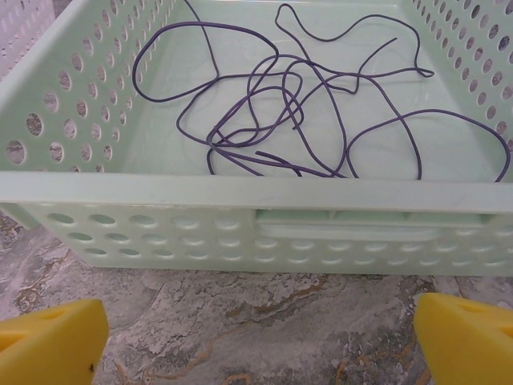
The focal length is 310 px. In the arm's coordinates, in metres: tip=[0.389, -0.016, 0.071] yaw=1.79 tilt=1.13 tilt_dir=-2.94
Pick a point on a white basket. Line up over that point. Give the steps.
White basket: at (26, 19)
Where the gripper would land: (258, 354)
Gap right in the image ≈ -0.200 m
Gap up in the image ≈ 0.259 m
Image right, in the arm's axes = (cos(yaw), sin(yaw)) = (cos(1.79), sin(1.79)) = (-0.217, 0.976)
Image up, in the arm's axes = (-sin(yaw), cos(yaw)) = (-0.976, -0.217)
Move = gap right · image right + gap up · image up = -0.200 · (-0.217, 0.976) + 0.259 · (-0.976, -0.217) = (-0.209, -0.251) m
New position = tip + move = (0.389, -0.016) + (-0.209, -0.251) = (0.180, -0.267) m
Distance to move = √((-0.209)² + (-0.251)²) = 0.327 m
Lined up before the move (within 0.02 m)? 0.327 ≥ 0.02, so no
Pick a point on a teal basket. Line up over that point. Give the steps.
Teal basket: at (143, 204)
Where the gripper would land: (258, 354)
Gap right in the image ≈ -0.033 m
Gap up in the image ≈ 0.020 m
Image right, in the arm's axes = (cos(yaw), sin(yaw)) = (cos(1.79), sin(1.79)) = (-0.217, 0.976)
Image up, in the arm's axes = (-sin(yaw), cos(yaw)) = (-0.976, -0.217)
Move = gap right · image right + gap up · image up = -0.033 · (-0.217, 0.976) + 0.020 · (-0.976, -0.217) = (-0.012, -0.037) m
New position = tip + move = (0.389, -0.016) + (-0.012, -0.037) = (0.377, -0.053) m
Distance to move = √((-0.012)² + (-0.037)²) = 0.039 m
Lined up before the move (within 0.02 m)? 0.039 ≥ 0.02, so no
